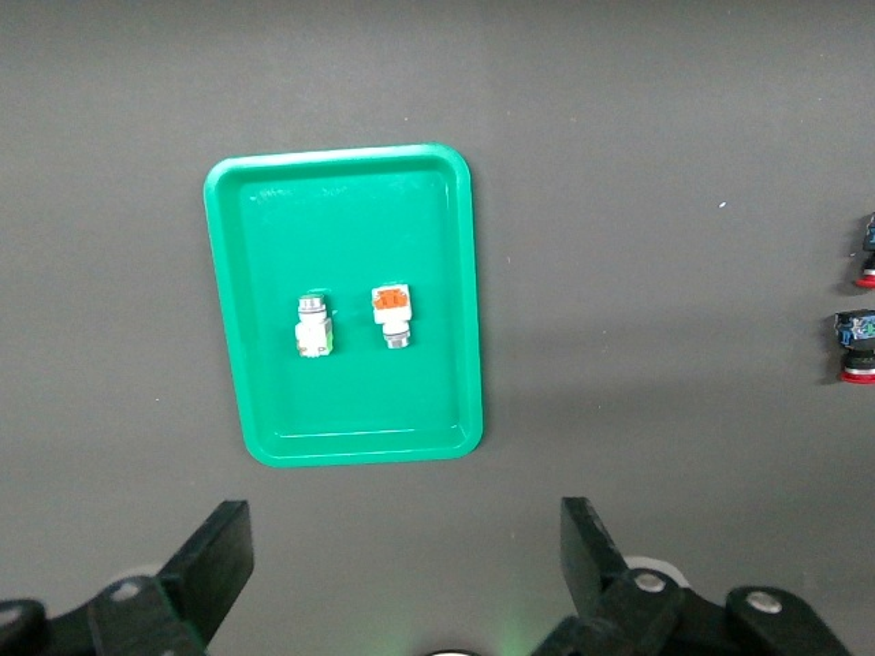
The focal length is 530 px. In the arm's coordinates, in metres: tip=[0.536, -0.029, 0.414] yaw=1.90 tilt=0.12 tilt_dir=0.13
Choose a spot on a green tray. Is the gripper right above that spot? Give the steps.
Green tray: pixel (338, 224)
Spot straight below the gripper: (441, 311)
Offset right in the image ≈ -0.106 m
Offset up in the image ≈ 0.094 m
Image right, in the arm's axes = (cos(yaw), sin(yaw)) = (cos(1.90), sin(1.90)) = (-0.323, 0.946)
Image up, in the arm's axes = (-sin(yaw), cos(yaw)) = (-0.946, -0.323)
Move = offset right × image right + offset up × image up = -0.106 × (-0.323, 0.946) + 0.094 × (-0.946, -0.323) = (-0.055, -0.131) m
Target = tip + move = (0.536, -0.029) + (-0.055, -0.131) = (0.481, -0.160) m
Distance to move = √((-0.055)² + (-0.131)²) = 0.142 m
Lined up (within 0.02 m)? 0.142 ≥ 0.02, so no
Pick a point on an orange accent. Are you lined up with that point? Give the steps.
Orange accent: pixel (390, 299)
Spot straight below the gripper: (441, 311)
Offset right in the image ≈ -0.051 m
Offset up in the image ≈ 0.017 m
Image right, in the arm's axes = (cos(yaw), sin(yaw)) = (cos(1.90), sin(1.90)) = (-0.323, 0.946)
Image up, in the arm's axes = (-sin(yaw), cos(yaw)) = (-0.946, -0.323)
Move = offset right × image right + offset up × image up = -0.051 × (-0.323, 0.946) + 0.017 × (-0.946, -0.323) = (0.000, -0.054) m
Target = tip + move = (0.536, -0.029) + (0.000, -0.054) = (0.536, -0.083) m
Distance to move = √(0.000² + (-0.054)²) = 0.054 m
Lined up (within 0.02 m)? 0.054 ≥ 0.02, so no
